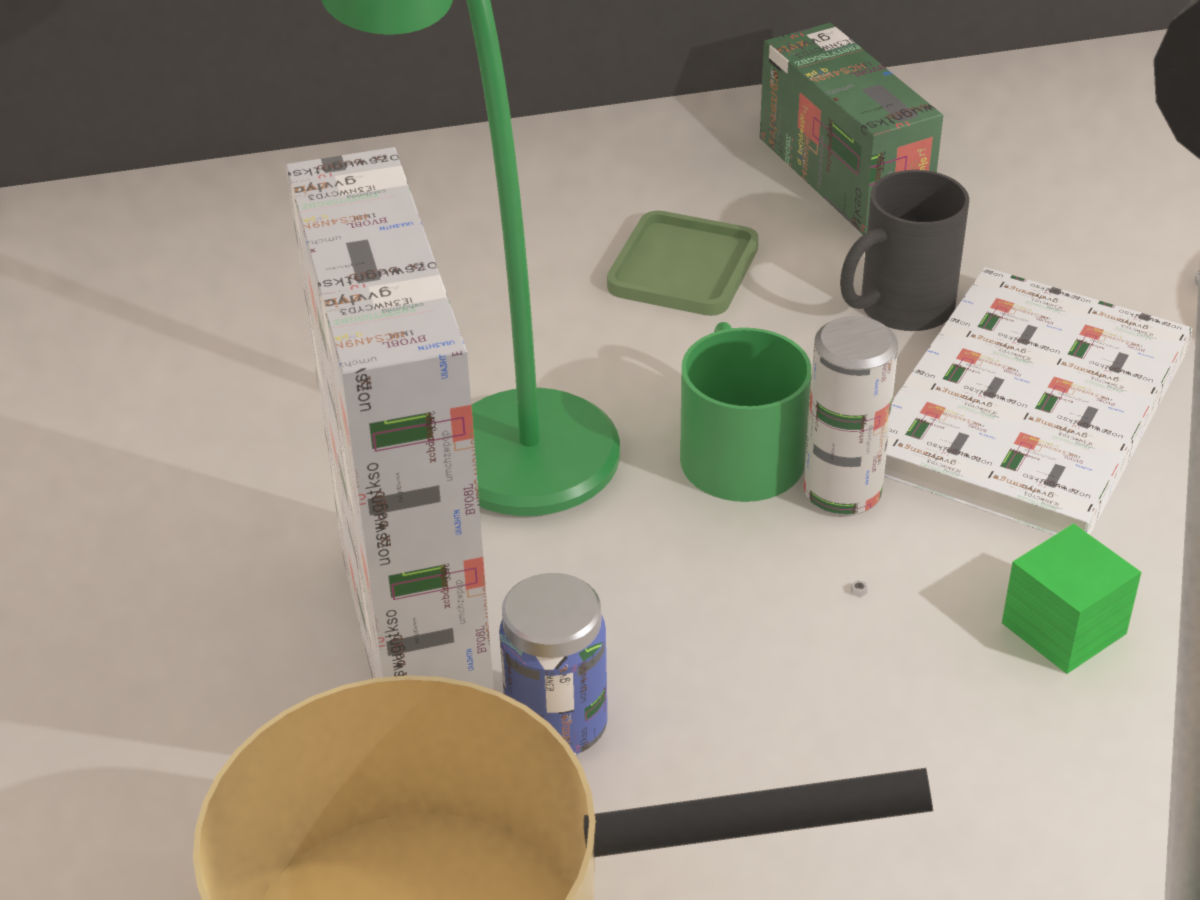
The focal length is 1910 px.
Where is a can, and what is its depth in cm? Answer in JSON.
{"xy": [849, 414], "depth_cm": 122.2}
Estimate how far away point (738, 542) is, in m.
1.268
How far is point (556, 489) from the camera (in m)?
1.284
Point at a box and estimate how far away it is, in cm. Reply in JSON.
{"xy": [842, 118], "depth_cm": 150.1}
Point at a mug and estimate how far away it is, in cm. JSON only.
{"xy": [910, 251], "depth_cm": 138.9}
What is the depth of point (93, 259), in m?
1.523
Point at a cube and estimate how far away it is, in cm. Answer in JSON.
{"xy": [1070, 597], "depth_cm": 115.0}
